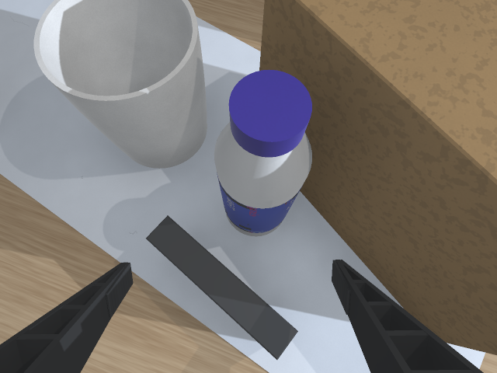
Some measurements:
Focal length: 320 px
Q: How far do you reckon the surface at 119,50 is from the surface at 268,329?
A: 20.9 centimetres
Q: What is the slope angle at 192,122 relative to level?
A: 86 deg
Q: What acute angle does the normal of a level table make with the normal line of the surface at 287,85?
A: 0 deg
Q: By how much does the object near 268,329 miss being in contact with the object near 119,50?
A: 5.0 centimetres
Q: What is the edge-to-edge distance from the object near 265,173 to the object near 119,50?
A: 3.6 centimetres
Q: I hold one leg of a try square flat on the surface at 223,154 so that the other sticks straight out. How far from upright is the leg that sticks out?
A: 69 deg
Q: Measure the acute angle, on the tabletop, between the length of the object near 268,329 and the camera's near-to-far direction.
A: 53 deg
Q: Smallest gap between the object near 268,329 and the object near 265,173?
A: 2.7 centimetres
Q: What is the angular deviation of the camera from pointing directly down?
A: 19 deg
